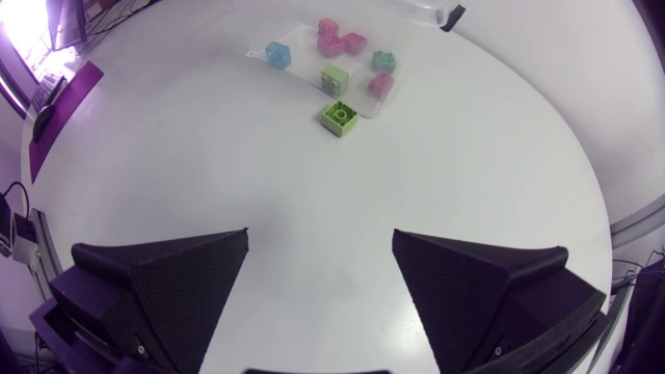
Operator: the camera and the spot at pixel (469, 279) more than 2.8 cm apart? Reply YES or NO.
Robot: YES
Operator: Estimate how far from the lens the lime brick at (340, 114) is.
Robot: 27.9 cm
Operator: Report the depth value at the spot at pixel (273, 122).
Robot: 28.9 cm
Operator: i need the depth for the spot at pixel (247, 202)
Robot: 24.6 cm
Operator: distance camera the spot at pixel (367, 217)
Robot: 24.4 cm
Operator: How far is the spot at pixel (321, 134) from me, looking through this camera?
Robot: 28.4 cm
